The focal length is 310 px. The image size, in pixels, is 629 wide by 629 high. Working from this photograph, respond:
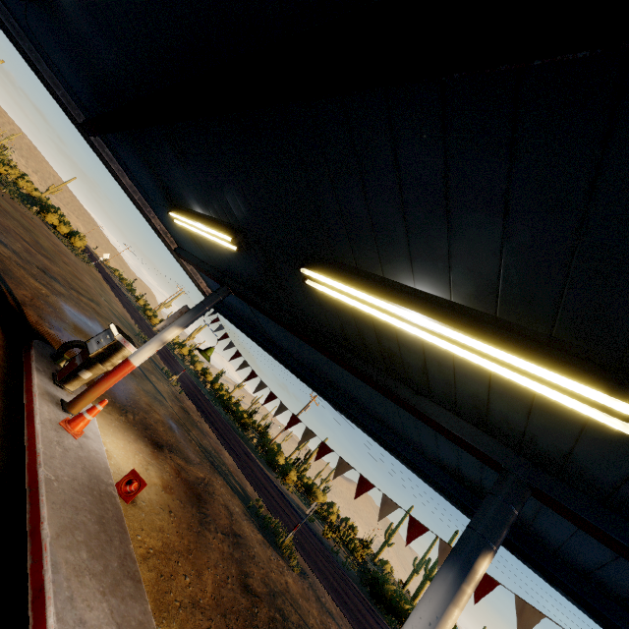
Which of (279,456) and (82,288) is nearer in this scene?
(82,288)

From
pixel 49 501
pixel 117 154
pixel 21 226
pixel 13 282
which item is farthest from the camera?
pixel 21 226

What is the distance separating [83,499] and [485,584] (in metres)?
5.68

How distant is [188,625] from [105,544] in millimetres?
1797

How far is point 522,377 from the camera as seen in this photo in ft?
6.89

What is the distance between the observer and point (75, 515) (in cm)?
412

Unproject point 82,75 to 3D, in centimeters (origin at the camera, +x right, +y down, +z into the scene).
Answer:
(-400, -412, 541)

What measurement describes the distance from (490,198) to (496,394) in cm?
185

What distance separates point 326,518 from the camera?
99.9 feet

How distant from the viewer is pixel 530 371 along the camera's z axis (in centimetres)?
197

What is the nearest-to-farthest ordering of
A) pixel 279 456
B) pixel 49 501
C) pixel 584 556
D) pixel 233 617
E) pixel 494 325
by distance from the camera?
pixel 494 325 → pixel 584 556 → pixel 49 501 → pixel 233 617 → pixel 279 456

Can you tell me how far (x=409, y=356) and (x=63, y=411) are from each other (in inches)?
251

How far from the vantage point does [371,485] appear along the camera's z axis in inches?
217

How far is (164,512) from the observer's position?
6.50 m

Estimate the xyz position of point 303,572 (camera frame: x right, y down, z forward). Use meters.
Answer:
(-0.39, 8.84, 10.78)

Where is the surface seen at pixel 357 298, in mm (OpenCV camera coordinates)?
(436, -165, 3209)

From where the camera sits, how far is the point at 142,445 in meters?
8.20

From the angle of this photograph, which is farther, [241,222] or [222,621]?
[222,621]

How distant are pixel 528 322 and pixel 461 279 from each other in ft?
1.59

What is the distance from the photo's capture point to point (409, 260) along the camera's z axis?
2439mm

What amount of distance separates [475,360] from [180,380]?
24.7m

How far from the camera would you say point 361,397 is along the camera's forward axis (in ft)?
19.7
